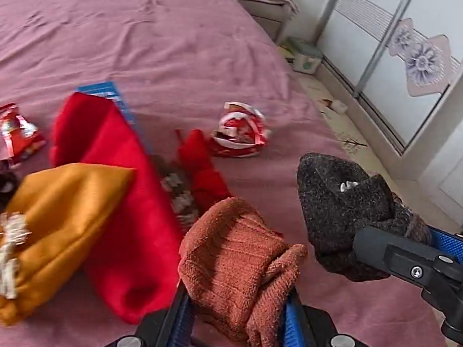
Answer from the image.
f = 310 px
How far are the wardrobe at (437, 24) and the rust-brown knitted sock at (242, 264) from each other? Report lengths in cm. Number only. 165.5
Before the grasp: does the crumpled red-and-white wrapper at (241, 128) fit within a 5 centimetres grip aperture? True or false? false
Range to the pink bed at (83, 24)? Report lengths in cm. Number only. 53.5
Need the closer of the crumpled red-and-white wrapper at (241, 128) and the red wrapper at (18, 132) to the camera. red wrapper
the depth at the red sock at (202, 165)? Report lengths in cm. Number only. 29.7
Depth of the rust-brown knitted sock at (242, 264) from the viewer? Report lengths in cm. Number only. 10.7
